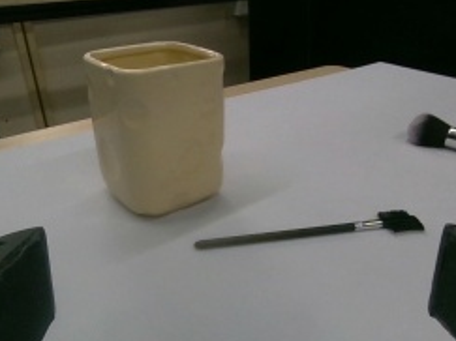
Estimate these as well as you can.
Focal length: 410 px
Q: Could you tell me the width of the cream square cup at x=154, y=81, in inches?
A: My estimate is 3.7 in.
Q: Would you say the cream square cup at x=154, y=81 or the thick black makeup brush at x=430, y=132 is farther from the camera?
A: It's the thick black makeup brush.
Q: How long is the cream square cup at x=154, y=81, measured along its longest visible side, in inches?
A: I'd say 5.2 in.
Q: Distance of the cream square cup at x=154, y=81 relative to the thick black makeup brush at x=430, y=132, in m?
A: Straight line: 0.293 m.
